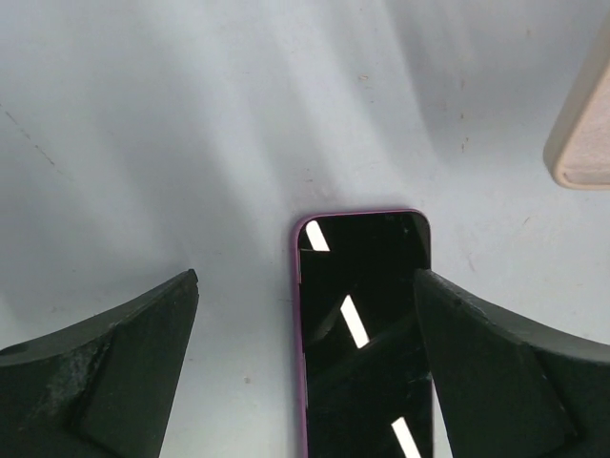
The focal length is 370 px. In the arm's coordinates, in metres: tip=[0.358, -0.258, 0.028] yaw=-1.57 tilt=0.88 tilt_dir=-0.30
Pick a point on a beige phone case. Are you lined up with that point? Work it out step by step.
Beige phone case: at (577, 148)
Where the gripper would land if it went straight down: (294, 271)
Gap right in the picture: about 0.052 m
Gap up in the picture: about 0.042 m
Picture right, in the arm's axes = (cos(yaw), sin(yaw)) = (cos(-1.57), sin(-1.57)) = (0.001, -1.000)
Picture up, in the arm's axes = (-sin(yaw), cos(yaw)) = (1.000, 0.001)
Move = gap right * picture right + gap up * picture up = 0.052 * (0.001, -1.000) + 0.042 * (1.000, 0.001) = (0.042, -0.052) m
Target = tip + move = (0.358, -0.258) + (0.042, -0.052) = (0.400, -0.310) m
Length of the move = sqrt(0.042^2 + (-0.052)^2) = 0.067 m
Lined up (within 0.02 m)? 0.067 >= 0.02, so no
